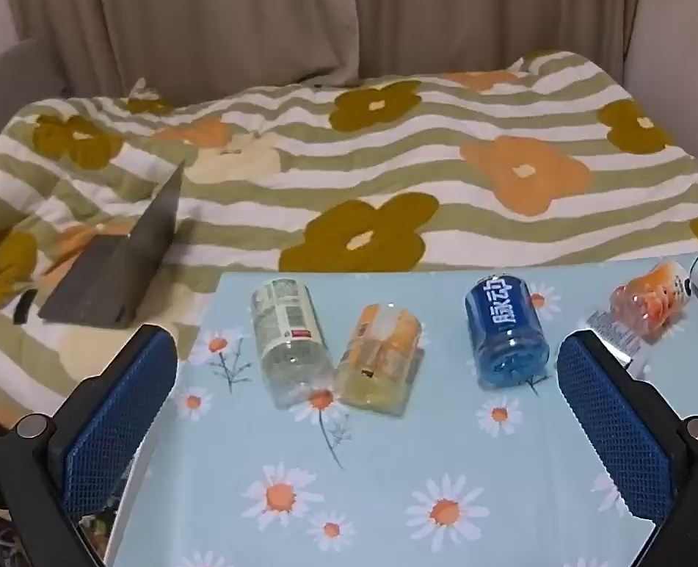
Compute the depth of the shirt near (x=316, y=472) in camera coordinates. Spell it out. can't see any shirt
Tell me the distance from the viewpoint to the spot at (x=378, y=119). Spell it out. one thousand one hundred twenty-eight millimetres
Checking: how far is the table near (x=373, y=560) from my camera right now? Spell it out. three hundred three millimetres
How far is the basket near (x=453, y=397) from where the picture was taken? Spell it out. can't see any basket
Point to a striped flower quilt. (x=373, y=163)
